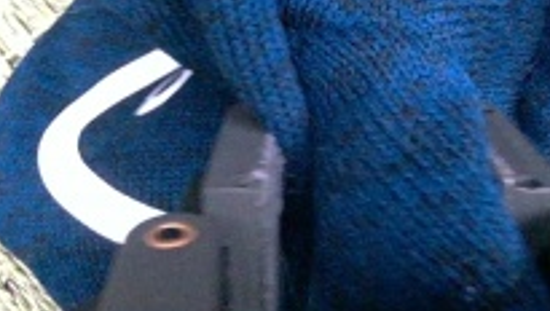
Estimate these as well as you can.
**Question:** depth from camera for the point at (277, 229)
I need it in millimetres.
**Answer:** Roughly 83 mm.

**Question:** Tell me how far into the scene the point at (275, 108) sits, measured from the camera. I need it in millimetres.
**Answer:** 85 mm or so.

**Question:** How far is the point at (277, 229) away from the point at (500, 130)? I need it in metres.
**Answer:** Close to 0.037 m.

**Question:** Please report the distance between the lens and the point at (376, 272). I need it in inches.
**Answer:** The point at (376, 272) sits about 3.0 in away.

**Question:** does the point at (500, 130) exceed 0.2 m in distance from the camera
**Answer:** no

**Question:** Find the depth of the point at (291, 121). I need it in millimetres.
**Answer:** Estimated at 86 mm.

